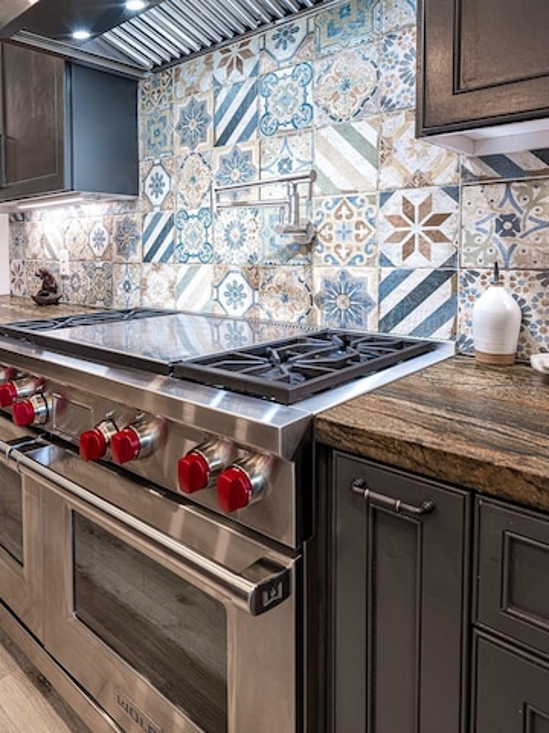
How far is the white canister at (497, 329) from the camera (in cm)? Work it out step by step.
Opposite edges: (496, 284), (496, 364)
True span: about 16.3 cm
Span in the image = 364 - 284 = 80 px
Focal length: about 610 px
Distance from the camera = focal length * true span / span in the image = 610 * 16.3 / 80 = 124.3 cm
